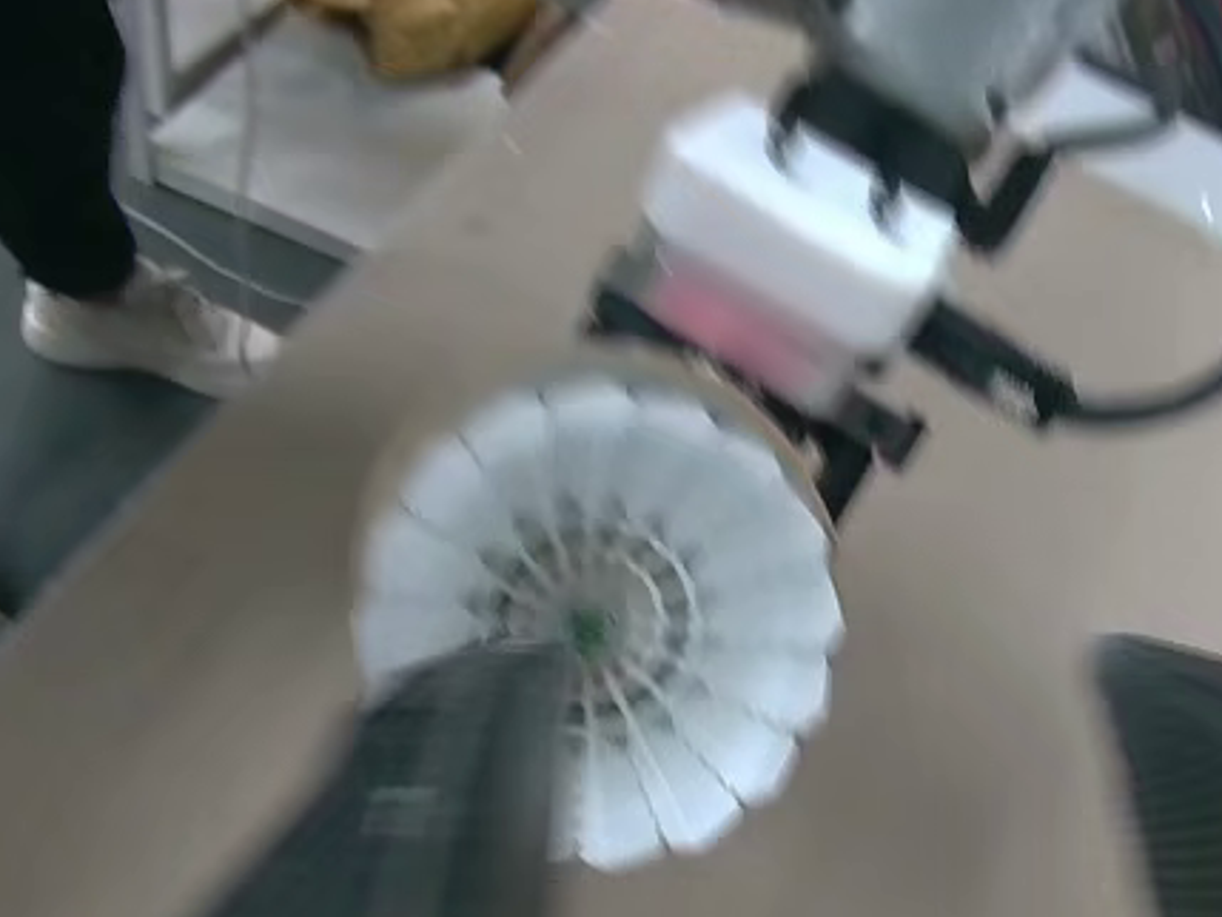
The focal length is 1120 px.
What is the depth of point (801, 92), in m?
0.223
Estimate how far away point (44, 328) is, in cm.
112.8
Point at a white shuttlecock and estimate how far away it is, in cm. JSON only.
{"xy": [599, 514], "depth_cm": 16.2}
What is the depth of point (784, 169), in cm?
17.4
